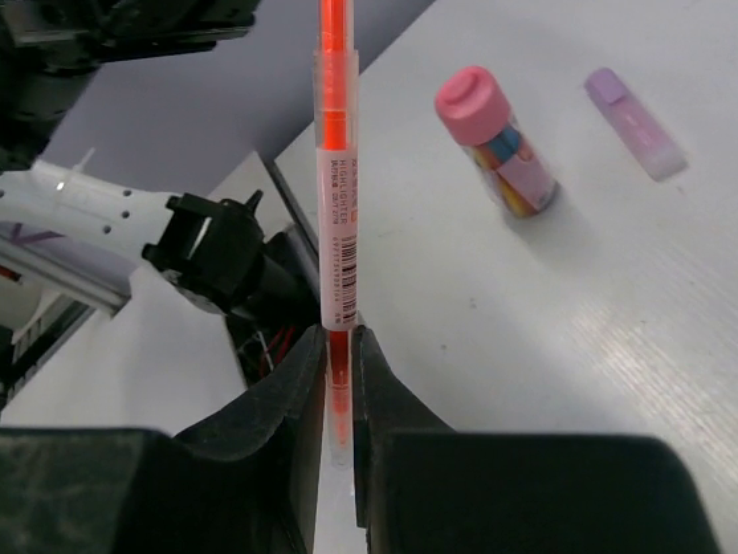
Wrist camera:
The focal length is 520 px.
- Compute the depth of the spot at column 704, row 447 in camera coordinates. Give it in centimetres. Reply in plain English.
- From the lens, the spot at column 704, row 447 is about 27.4 cm away.
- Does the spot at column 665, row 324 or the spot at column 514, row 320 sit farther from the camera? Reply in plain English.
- In terms of distance to the camera, between the spot at column 665, row 324 and the spot at column 514, row 320 the larger belongs to the spot at column 514, row 320.
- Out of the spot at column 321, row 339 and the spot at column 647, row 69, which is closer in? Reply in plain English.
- The spot at column 321, row 339 and the spot at column 647, row 69 differ in depth, and the closer of them is the spot at column 321, row 339.
